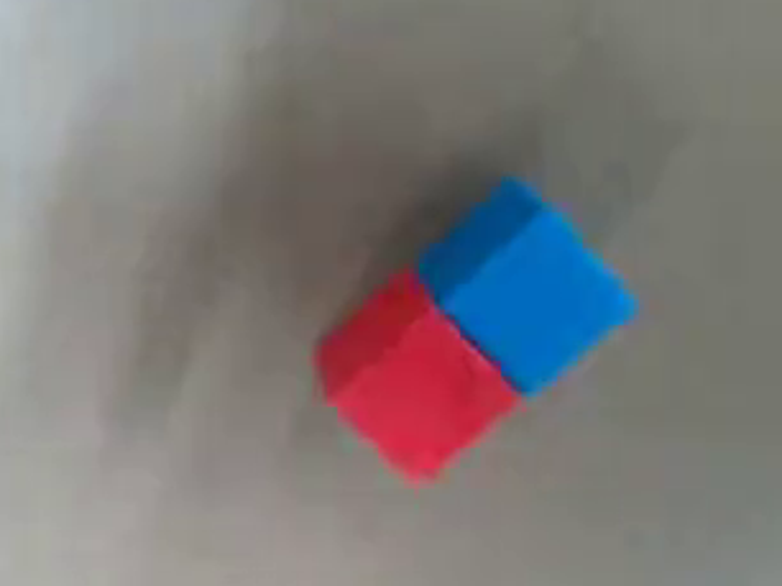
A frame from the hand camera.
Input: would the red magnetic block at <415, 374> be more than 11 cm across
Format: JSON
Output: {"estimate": false}
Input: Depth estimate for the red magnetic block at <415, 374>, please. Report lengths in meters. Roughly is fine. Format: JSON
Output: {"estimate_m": 0.24}
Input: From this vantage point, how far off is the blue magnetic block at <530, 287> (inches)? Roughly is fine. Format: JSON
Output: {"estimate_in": 9}
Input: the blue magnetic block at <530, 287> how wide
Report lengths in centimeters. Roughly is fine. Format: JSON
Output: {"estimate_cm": 4}
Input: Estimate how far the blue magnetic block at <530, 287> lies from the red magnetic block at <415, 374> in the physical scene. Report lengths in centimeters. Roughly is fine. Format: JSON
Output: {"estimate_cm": 3}
